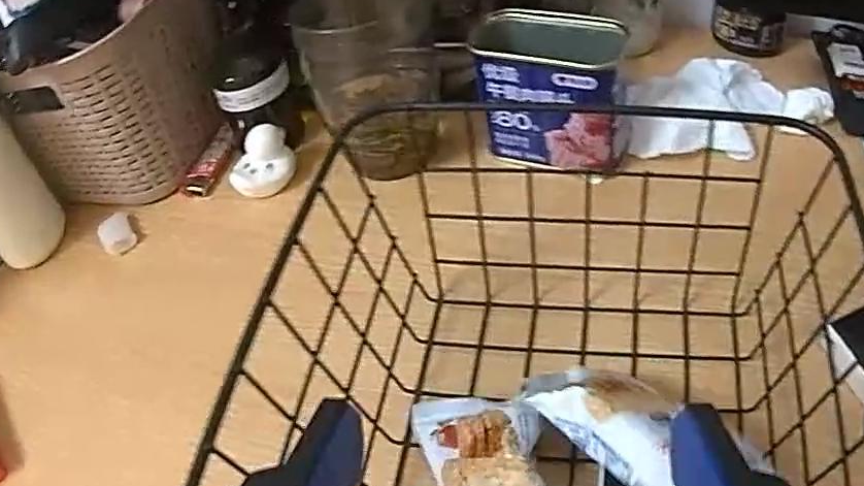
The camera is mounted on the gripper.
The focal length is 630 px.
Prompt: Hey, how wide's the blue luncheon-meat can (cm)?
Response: 8.7 centimeters

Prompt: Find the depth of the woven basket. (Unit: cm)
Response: 36.7 centimeters

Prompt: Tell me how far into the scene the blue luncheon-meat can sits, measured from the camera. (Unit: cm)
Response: 33.8 centimeters

